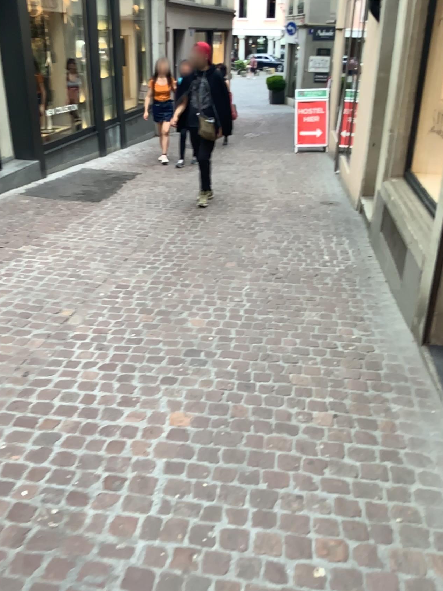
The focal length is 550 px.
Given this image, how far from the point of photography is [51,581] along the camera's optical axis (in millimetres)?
1716

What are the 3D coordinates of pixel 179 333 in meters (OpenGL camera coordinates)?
(-0.26, -0.22, -3.34)

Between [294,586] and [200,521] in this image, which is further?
[200,521]

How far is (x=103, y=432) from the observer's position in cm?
242

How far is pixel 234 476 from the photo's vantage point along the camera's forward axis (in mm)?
2159

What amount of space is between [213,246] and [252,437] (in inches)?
109

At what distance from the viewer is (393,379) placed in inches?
111

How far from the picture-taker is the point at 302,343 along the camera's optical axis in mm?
3209

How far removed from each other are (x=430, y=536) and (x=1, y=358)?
88.8 inches

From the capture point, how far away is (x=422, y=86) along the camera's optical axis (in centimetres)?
445

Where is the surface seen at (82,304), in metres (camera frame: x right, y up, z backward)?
(-0.94, -0.06, -3.72)

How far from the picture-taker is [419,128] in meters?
4.56

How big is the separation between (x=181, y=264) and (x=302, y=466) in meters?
2.55

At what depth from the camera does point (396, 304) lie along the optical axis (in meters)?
3.70

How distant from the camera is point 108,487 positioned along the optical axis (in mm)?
2099

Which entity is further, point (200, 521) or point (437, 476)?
point (437, 476)

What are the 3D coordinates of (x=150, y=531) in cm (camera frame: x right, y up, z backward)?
(-24, -80, -190)

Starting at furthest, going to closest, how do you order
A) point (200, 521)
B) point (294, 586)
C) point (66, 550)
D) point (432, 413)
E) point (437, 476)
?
1. point (432, 413)
2. point (437, 476)
3. point (200, 521)
4. point (66, 550)
5. point (294, 586)

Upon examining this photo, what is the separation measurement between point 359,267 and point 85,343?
7.63 ft

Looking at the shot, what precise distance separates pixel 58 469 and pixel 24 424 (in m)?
0.37

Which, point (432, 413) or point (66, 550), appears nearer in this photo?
point (66, 550)

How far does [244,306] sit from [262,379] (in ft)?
3.11

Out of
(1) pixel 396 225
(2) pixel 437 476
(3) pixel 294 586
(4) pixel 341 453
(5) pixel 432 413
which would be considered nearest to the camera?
(3) pixel 294 586
